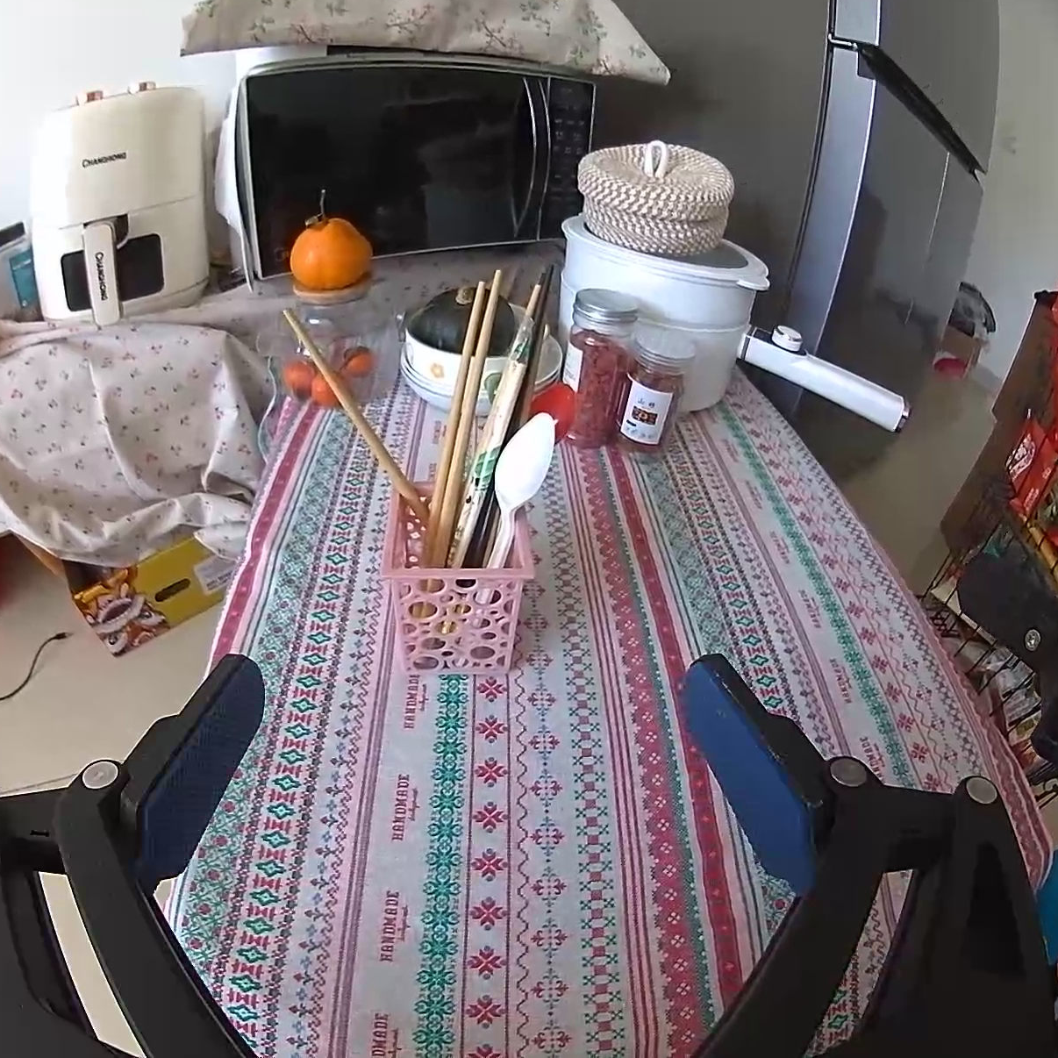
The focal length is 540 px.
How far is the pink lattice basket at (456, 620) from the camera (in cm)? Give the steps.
True span ≈ 7.4 cm
Edge pixels: (383, 579), (521, 599)
Apparent span = √((521 - 383)² + (599 - 579)²) = 139 px
Depth = focal length × true span / apparent span = 540 × 7.4 / 139 = 28.7 cm
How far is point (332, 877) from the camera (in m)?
0.226
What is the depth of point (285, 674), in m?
0.323
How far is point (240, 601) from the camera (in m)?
0.365
